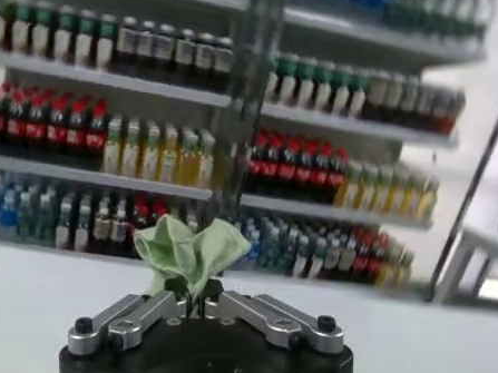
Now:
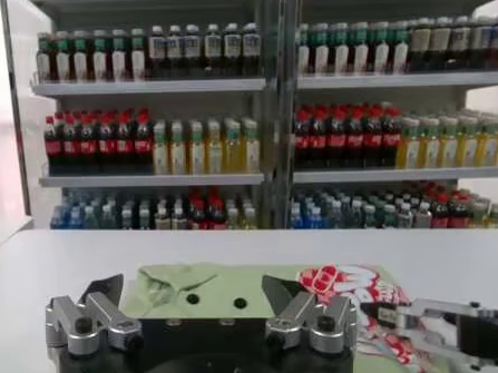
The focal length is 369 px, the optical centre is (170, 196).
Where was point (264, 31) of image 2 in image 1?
[238, 49]
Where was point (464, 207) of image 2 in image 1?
[382, 251]
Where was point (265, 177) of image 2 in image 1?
[213, 194]
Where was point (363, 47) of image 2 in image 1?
[327, 86]
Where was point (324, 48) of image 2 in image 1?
[292, 79]
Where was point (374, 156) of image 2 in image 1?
[317, 192]
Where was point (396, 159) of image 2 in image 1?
[335, 198]
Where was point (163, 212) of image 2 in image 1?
[105, 211]
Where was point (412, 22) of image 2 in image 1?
[373, 73]
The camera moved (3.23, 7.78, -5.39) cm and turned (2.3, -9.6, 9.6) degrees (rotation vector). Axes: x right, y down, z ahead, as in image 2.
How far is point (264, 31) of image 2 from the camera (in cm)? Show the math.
Same point in image 1: (238, 49)
Lens distortion: small
Without the rotation = (238, 49) rotated by (-2.3, 9.6, -9.6) degrees = (277, 46)
Parallax in y = 46 − 31 = 15 px
Pixels from centre = 46 − 196 = -150 px
Depth = (focal length × move down − pixels from centre × move ahead) / parallax = (369 × 7.78 − (-150) × (-5.39)) / 15 = (2870.82 − 808.5) / 15 = 2062.32 / 15 = 137.5 cm
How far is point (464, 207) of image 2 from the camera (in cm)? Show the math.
Same point in image 1: (382, 251)
Lens distortion: small
Without the rotation = (382, 251) rotated by (-2.3, 9.6, -9.6) degrees = (484, 227)
Parallax in x = 484 − 464 = 20 px
Pixels from centre = 484 − 170 = 314 px
Depth = (focal length × move right − pixels from centre × move ahead) / parallax = (369 × 3.23 − 314 × (-5.39)) / 20 = (1191.87 − (-1692.46)) / 20 = 2884.33 / 20 = 144.2 cm
